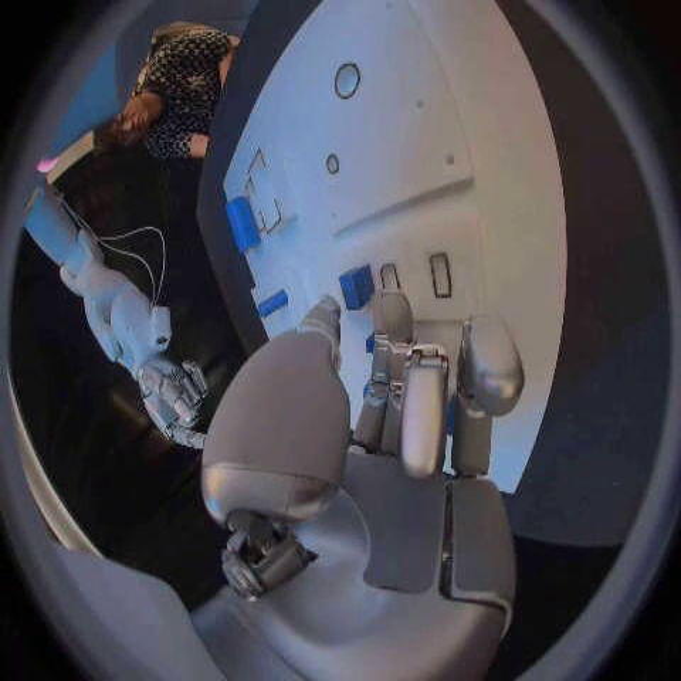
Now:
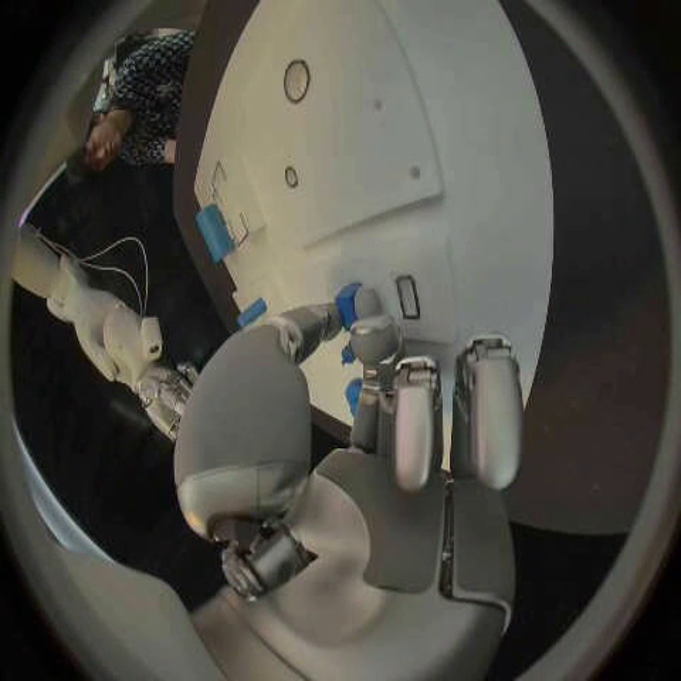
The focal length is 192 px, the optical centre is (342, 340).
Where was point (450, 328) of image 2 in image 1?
[479, 307]
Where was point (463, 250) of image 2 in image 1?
[490, 230]
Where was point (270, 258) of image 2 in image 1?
[298, 248]
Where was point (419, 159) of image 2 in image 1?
[453, 148]
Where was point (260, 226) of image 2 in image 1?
[293, 213]
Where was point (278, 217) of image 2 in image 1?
[313, 204]
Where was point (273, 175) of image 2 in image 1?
[314, 162]
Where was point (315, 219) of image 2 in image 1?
[353, 203]
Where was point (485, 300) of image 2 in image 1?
[511, 278]
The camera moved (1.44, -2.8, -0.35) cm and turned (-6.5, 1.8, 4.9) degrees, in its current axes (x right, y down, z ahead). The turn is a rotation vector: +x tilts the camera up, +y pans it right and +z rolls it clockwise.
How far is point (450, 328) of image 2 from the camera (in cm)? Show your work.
Match in image 1: (479, 307)
Lens distortion: too large to triangulate
Depth by eye ≈ 10.1 cm
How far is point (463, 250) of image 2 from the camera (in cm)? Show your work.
Match in image 1: (490, 230)
Lens distortion: too large to triangulate
Depth by eye ≈ 7.9 cm
